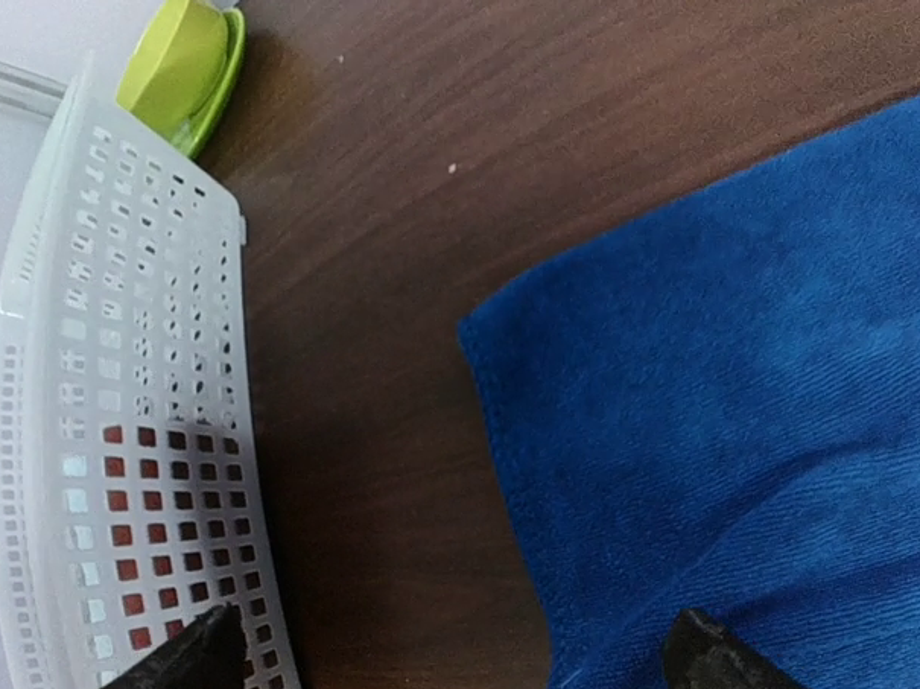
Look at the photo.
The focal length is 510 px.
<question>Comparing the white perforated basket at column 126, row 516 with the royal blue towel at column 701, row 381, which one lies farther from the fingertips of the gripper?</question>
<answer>the white perforated basket</answer>
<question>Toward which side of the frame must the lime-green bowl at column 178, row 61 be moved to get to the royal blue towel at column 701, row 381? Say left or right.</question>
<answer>right</answer>
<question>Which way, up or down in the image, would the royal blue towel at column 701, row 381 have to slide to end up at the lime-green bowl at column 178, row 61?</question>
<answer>up</answer>
